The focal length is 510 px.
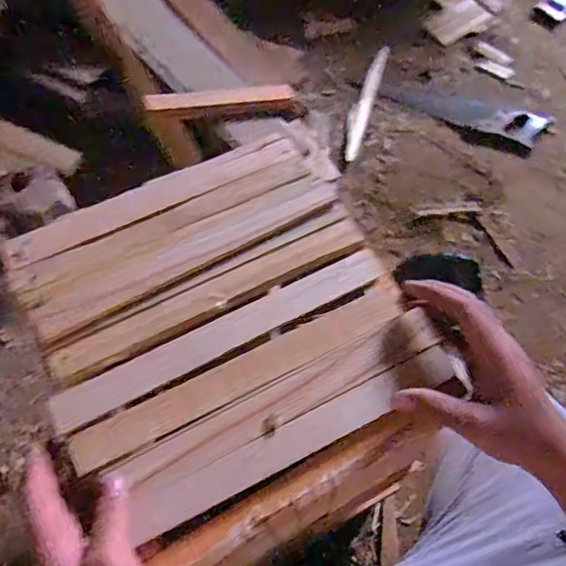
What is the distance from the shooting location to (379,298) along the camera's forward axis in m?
0.45

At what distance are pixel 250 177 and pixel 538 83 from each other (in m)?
1.22

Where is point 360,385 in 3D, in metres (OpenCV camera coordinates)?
(0.064, 0.085, 0.411)

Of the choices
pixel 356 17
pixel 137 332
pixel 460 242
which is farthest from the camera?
pixel 356 17

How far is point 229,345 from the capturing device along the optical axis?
1.448 ft

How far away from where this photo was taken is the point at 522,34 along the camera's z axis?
1.45 m

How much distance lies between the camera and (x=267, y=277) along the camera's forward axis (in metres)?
0.47

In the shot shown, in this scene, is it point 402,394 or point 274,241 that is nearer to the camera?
point 402,394

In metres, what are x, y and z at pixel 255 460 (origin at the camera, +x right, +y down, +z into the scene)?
(-0.021, 0.139, 0.386)

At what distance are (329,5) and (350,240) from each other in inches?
45.06

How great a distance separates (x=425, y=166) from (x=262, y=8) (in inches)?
24.14

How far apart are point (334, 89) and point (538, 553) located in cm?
110.9

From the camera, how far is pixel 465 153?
123.5 centimetres

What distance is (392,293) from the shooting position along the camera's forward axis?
456mm

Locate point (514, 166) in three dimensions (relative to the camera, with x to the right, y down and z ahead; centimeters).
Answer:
(54.9, -27.3, 120.0)

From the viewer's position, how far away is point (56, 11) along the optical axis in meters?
1.10

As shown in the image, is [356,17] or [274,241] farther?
[356,17]

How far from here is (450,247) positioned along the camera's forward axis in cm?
108.9

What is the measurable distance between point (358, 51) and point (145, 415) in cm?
129.3

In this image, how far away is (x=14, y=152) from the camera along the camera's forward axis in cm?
96.4

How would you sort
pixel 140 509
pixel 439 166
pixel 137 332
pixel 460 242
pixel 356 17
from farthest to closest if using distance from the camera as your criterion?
pixel 356 17, pixel 439 166, pixel 460 242, pixel 137 332, pixel 140 509

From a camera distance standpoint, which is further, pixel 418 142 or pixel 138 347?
pixel 418 142

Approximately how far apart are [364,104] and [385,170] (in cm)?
21.2
